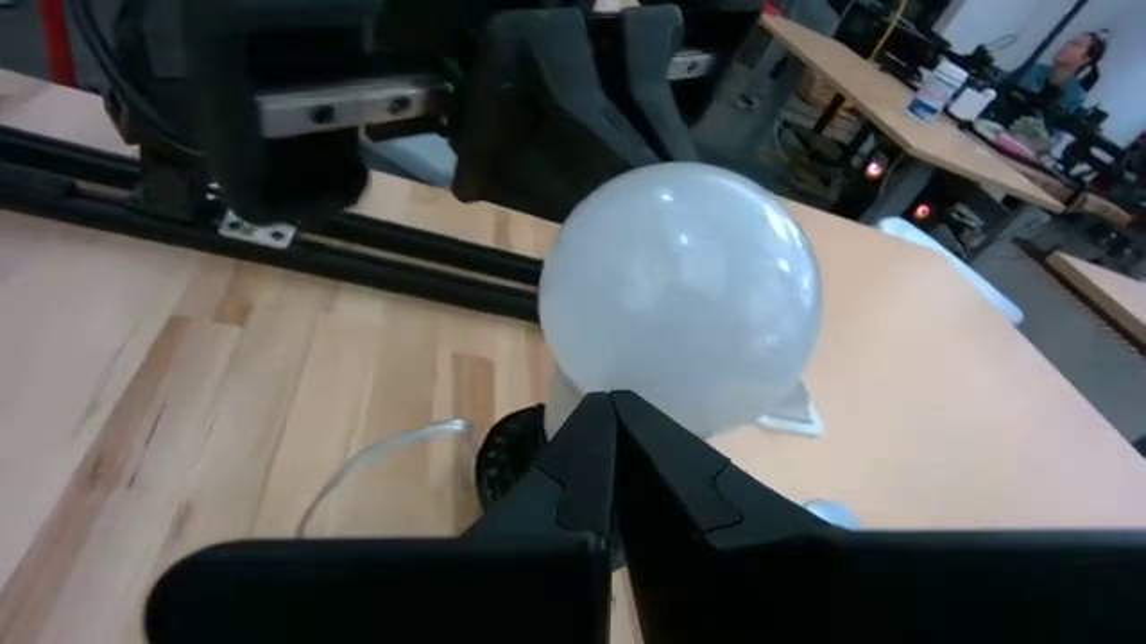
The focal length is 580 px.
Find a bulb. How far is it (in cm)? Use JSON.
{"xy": [677, 297], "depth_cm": 11.4}
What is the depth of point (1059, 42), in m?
3.079
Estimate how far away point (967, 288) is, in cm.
103.3
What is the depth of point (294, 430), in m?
0.363
